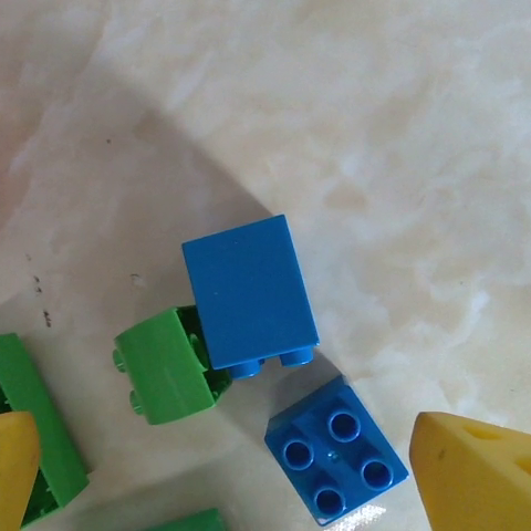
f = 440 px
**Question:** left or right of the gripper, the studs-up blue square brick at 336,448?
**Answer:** right

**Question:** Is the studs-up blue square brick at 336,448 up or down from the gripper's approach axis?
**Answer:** down

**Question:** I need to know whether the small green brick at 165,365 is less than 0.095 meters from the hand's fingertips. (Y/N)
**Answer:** Y

